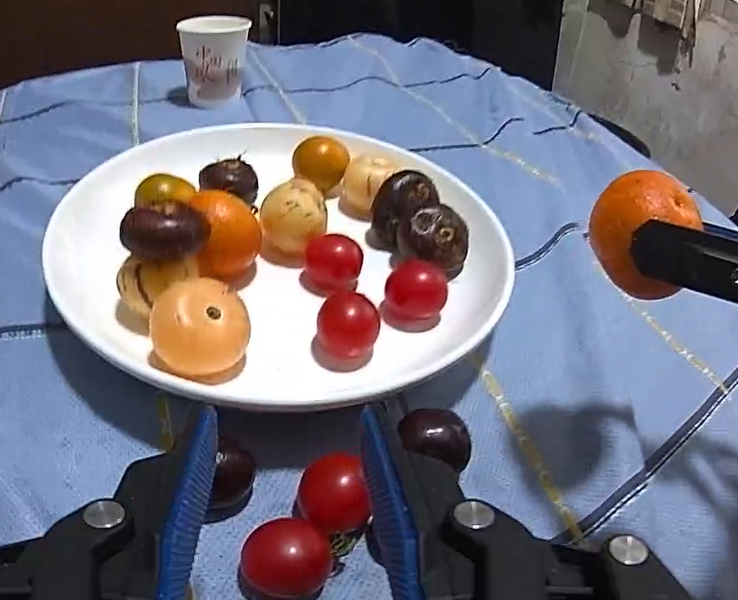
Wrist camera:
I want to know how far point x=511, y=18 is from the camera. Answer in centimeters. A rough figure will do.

146

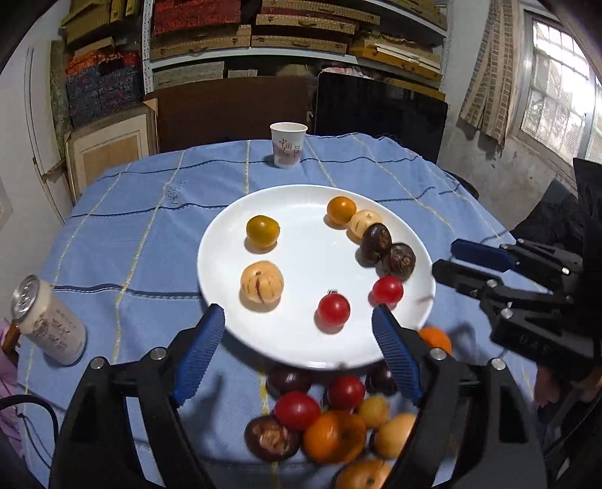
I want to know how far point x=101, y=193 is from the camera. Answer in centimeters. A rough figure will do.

35

